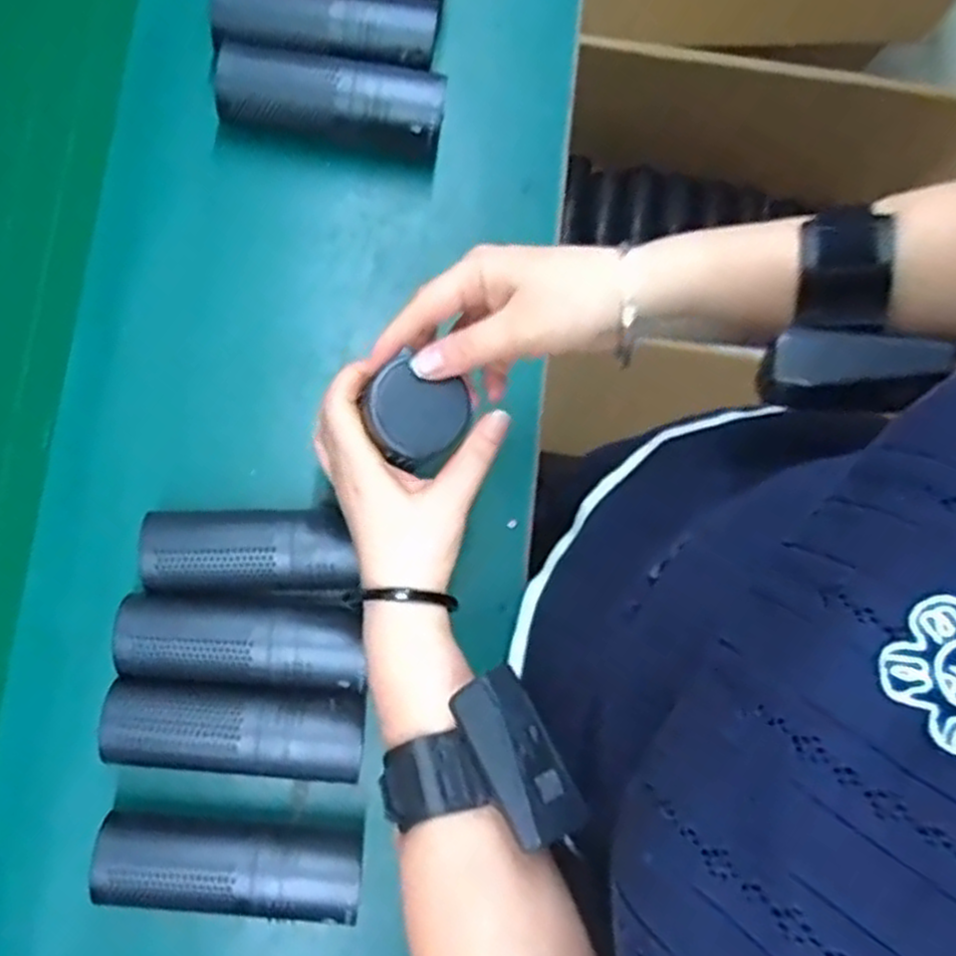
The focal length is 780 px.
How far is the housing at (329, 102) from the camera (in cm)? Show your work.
Endpoints: (212, 82), (442, 120)
Physical span ≈ 17.4 cm
Span in pixels = √((442 - 212)² + (120 - 82)²) = 233 px
Depth = focal length × physical span / span in pixels = 780 × 17.4 / 233 = 58.2 cm
